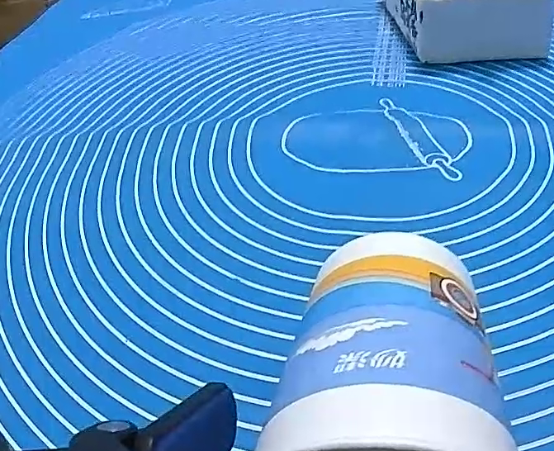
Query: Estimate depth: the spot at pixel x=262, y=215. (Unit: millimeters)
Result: Approximately 274 mm.
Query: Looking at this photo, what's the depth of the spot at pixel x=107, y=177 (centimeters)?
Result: Depth: 31.4 cm.
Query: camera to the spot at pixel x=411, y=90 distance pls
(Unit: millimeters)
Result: It's 349 mm away.
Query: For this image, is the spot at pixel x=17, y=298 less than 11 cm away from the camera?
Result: no
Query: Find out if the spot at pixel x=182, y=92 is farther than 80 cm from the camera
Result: no
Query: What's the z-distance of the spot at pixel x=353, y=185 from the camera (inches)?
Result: 11.1 in.
